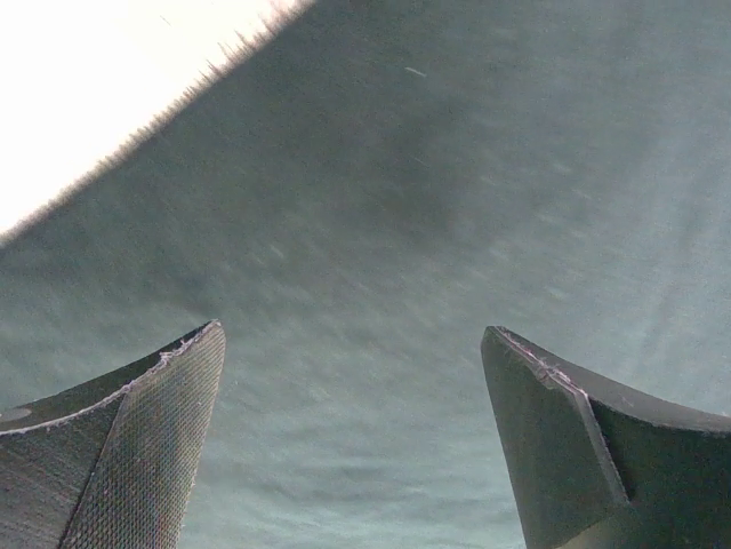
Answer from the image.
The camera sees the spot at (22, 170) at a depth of 11.4 centimeters.
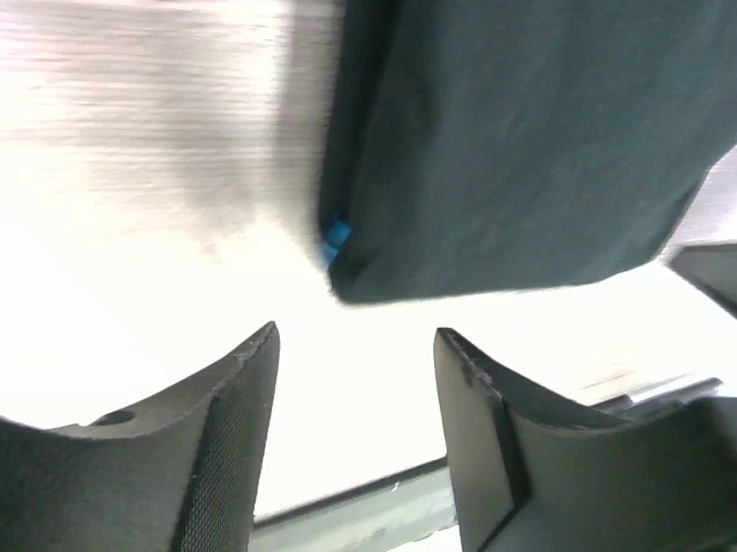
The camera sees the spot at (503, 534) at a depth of 8.0 centimeters.
